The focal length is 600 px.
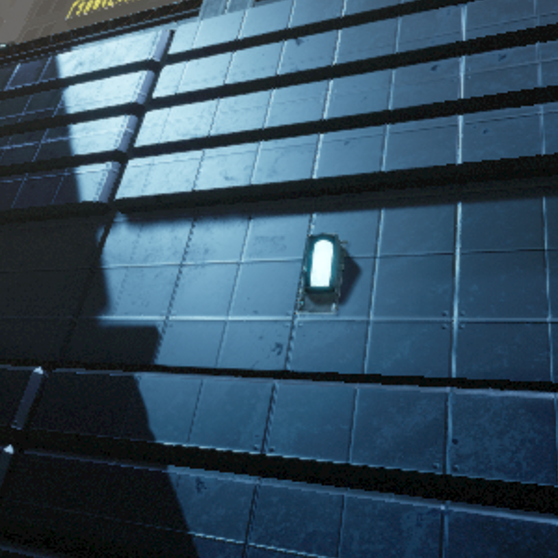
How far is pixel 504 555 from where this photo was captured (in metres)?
4.31

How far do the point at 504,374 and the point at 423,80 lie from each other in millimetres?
3628

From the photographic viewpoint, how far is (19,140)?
921cm

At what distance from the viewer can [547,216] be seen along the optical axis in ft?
19.7

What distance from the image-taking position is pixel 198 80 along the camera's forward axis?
337 inches

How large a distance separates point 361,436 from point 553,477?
140 centimetres

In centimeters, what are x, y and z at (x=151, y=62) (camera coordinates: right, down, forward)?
(-203, -335, 929)

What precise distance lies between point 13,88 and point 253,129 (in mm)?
5242

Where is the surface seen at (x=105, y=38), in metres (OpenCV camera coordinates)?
(-3.33, -4.52, 11.19)

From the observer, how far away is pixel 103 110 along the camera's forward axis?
8.98 meters

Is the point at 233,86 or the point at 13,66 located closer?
the point at 233,86

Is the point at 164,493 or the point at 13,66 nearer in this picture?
the point at 164,493

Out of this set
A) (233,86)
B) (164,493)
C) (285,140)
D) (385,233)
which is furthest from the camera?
(233,86)

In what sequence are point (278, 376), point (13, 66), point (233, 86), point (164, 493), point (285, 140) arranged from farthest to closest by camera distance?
point (13, 66)
point (233, 86)
point (285, 140)
point (278, 376)
point (164, 493)

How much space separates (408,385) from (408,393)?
129mm

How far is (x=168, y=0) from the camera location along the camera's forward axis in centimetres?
3008

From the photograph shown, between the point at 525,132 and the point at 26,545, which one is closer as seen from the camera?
the point at 26,545

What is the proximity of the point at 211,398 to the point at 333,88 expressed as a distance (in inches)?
165

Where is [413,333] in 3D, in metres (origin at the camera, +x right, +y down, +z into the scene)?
(1.21, 0.53, 5.70)

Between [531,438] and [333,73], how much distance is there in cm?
508

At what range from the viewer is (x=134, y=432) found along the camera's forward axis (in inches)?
223

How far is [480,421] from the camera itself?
4.88 metres

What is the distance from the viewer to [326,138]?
7151 mm
